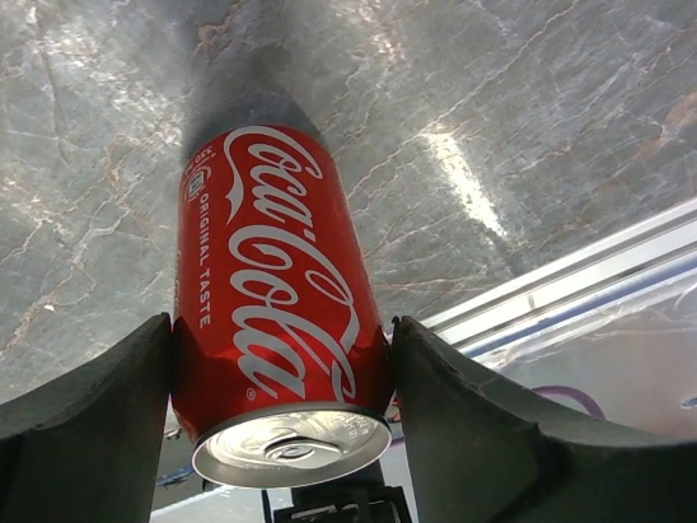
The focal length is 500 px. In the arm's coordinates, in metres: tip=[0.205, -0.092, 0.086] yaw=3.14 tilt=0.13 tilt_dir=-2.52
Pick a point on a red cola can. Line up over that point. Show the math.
Red cola can: at (282, 390)
Where the gripper would land: (264, 173)
Offset right in the image ≈ -0.003 m
Offset up in the image ≈ 0.021 m (measured parallel to the ground, though from here the point appears below the landing spot)
Image right, in the arm's axes = (cos(yaw), sin(yaw)) = (cos(3.14), sin(3.14)) = (-1.000, 0.002)
Image up, in the arm's axes = (-sin(yaw), cos(yaw)) = (-0.002, -1.000)
Move = offset right * image right + offset up * image up = -0.003 * (-1.000, 0.002) + 0.021 * (-0.002, -1.000) = (0.003, -0.021) m
New position = tip + move = (0.205, -0.092) + (0.003, -0.021) = (0.208, -0.113) m
Distance to move = sqrt(0.003^2 + (-0.021)^2) = 0.021 m
Lined up before the move (within 0.02 m)? 0.021 >= 0.02, so no
